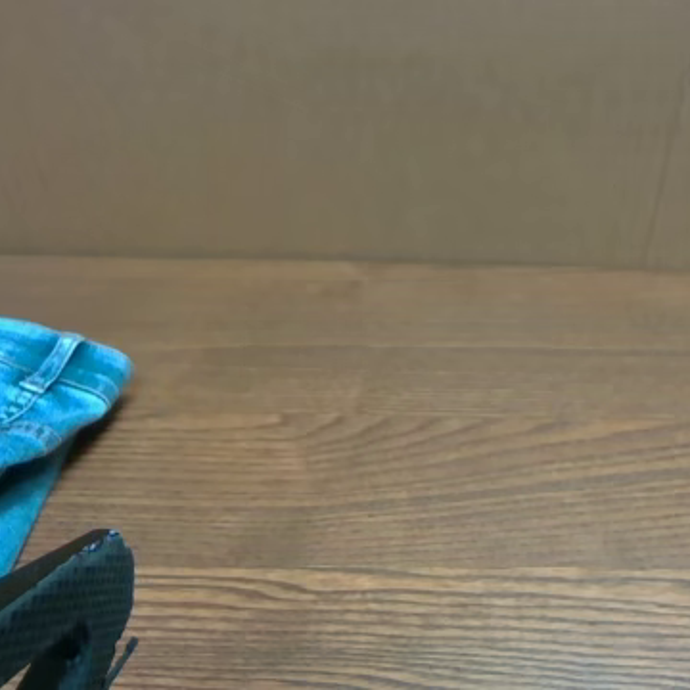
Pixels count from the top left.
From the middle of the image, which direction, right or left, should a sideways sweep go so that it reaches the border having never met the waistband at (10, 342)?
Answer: right
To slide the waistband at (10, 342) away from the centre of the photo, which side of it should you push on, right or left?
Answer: right
